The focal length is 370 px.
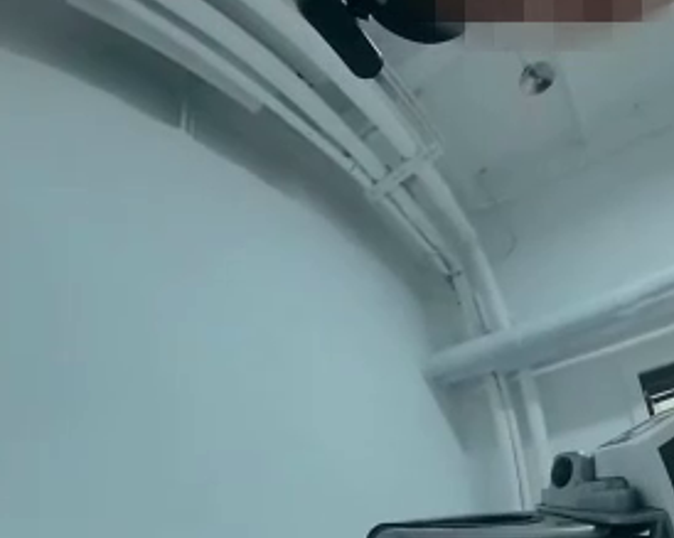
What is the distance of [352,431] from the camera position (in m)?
1.310

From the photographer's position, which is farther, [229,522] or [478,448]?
[478,448]

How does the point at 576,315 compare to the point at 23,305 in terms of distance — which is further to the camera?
the point at 576,315

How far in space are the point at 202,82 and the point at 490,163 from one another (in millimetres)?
1993

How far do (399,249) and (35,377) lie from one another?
235.5 centimetres

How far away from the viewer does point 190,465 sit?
730mm

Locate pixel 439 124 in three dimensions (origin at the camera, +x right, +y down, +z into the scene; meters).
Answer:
(0.654, -0.933, 2.490)

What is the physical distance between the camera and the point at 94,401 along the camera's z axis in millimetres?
633

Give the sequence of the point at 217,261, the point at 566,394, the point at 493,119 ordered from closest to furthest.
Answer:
the point at 217,261 → the point at 566,394 → the point at 493,119

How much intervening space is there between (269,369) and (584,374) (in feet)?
6.733

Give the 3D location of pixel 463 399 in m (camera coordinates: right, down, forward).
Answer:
(0.879, 0.824, 2.403)

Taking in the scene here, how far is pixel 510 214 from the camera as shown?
9.008ft

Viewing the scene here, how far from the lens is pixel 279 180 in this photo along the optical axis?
5.806 feet

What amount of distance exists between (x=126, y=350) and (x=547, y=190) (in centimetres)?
288.1

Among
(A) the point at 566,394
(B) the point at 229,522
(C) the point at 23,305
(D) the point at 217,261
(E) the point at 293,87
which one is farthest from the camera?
(A) the point at 566,394

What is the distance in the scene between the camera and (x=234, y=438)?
87.5 cm

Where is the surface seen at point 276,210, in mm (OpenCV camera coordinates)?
(-246, -254, 1610)

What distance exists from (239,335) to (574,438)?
2.121 meters

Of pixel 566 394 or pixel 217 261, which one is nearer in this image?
pixel 217 261

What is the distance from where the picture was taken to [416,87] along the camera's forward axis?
2284mm

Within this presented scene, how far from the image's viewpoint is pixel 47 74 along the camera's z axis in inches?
39.10

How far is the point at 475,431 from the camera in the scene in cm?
227.5

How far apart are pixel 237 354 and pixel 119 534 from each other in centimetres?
59.8
